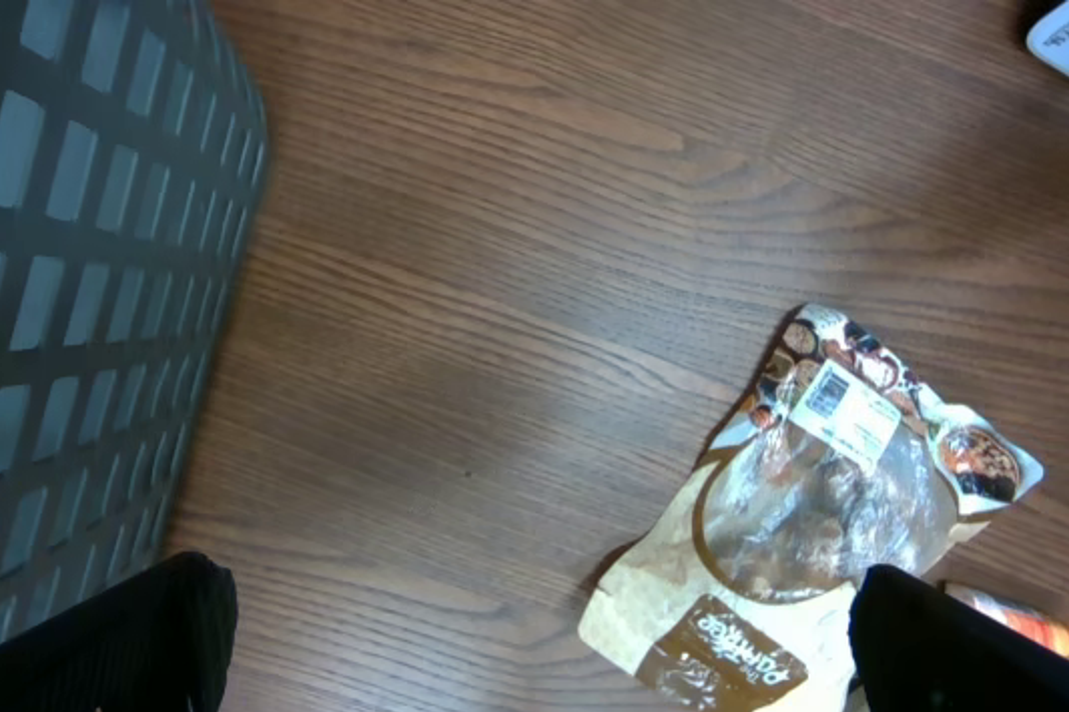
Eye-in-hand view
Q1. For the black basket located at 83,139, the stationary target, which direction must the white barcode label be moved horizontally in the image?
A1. left

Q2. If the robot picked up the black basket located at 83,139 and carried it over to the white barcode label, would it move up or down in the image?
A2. down

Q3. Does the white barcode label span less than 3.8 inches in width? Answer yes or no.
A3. yes

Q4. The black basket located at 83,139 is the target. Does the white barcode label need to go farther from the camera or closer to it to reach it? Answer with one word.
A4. closer

